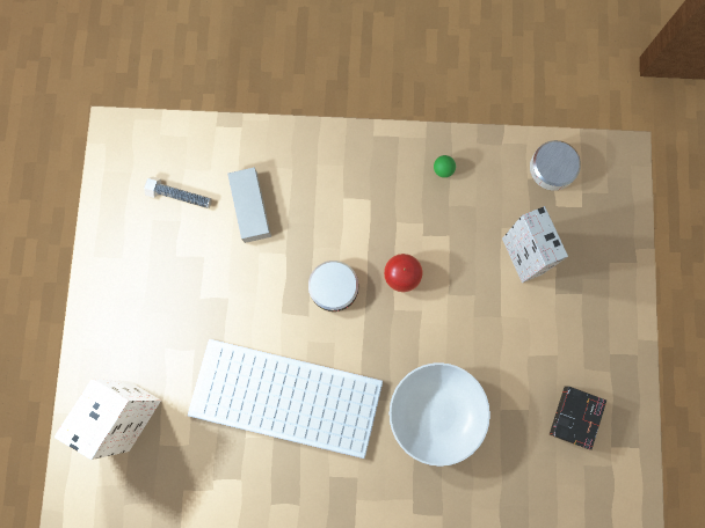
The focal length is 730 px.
1. Is the can at pixel x=554, y=165 less than 3 meters away from where the picture was taken?
Yes
2. How far is the spot at x=574, y=118 from me, looking through this camera? Report lengths in m. Tell me briefly.
Depth: 2.30 meters.
3. Which object has the greater depth, the box at pixel x=107, y=418 or the spot at x=85, y=213? Answer in a sentence.
The spot at x=85, y=213 is more distant.
4. Tell me how far into the scene the spot at x=572, y=388 sits, measured from the camera. Report lengths in m. Tell me briefly.
Maybe 1.20 meters.
5. Estimate, in the real 3D scene, the distance from the block at pixel x=249, y=205 to the can at pixel x=554, y=165. Report lengths in m. Tell me briefly.
Estimated: 0.54 meters.
6. please estimate depth for the block at pixel x=249, y=205
Report lengths in m. Tell me briefly.
Depth: 1.26 meters.
7. Does the spot at x=224, y=513 lie beyond 0.5 meters of the camera?
Yes
8. Measure the box at pixel x=107, y=418 to the spot at x=224, y=513, straight line. Report lengths in m. Tell me briefly.
Best guess: 0.27 meters.
